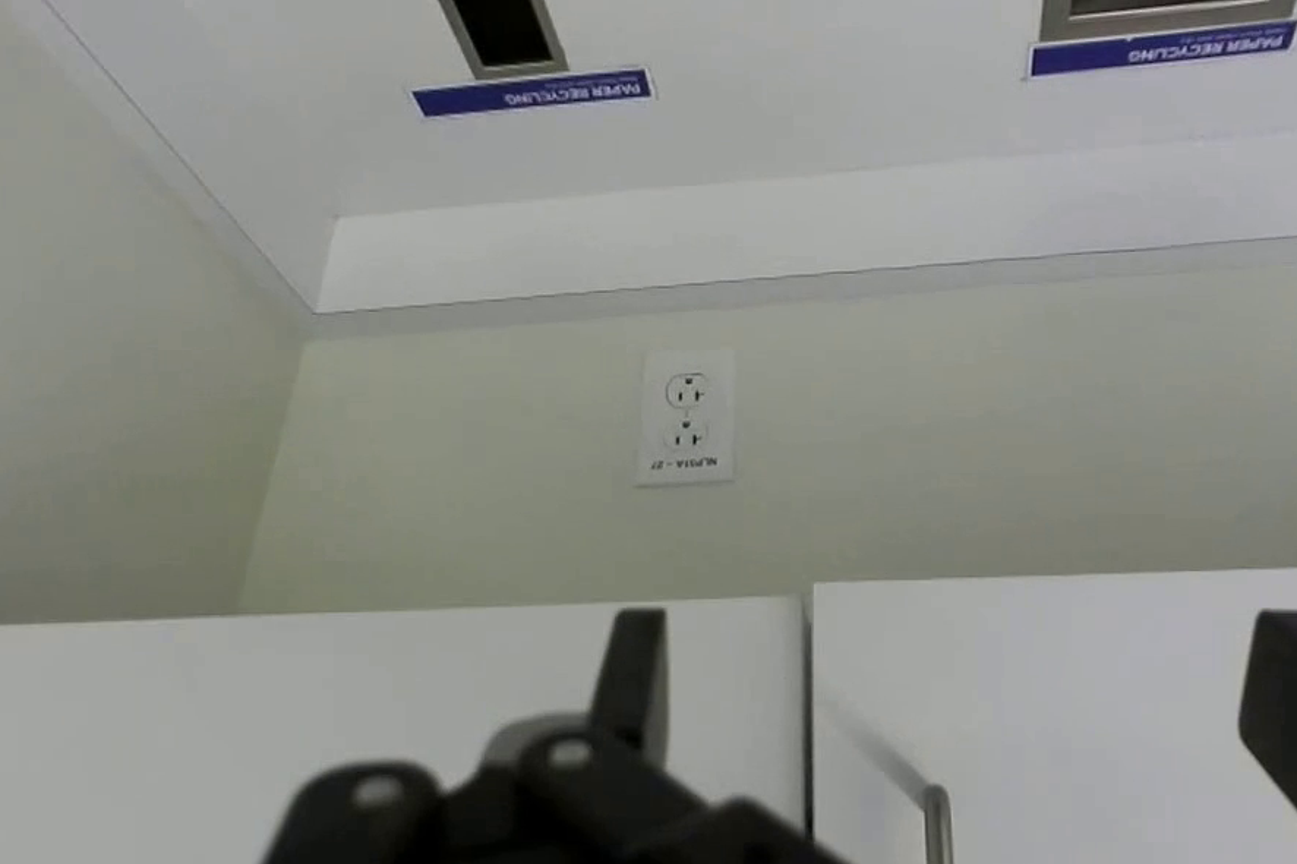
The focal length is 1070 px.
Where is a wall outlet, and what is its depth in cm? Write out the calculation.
Pixel: (687, 418)
Edge pixels: (641, 418), (734, 418)
Apparent size = 734 − 641 = 93 px
Actual size ≈ 7.1 cm
Distance from the camera = focal length × actual size ÷ apparent size = 1070 × 7.1 ÷ 93 = 81.7 cm
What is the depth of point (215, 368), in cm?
79.0
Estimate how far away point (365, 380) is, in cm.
87.9
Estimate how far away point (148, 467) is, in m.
0.718
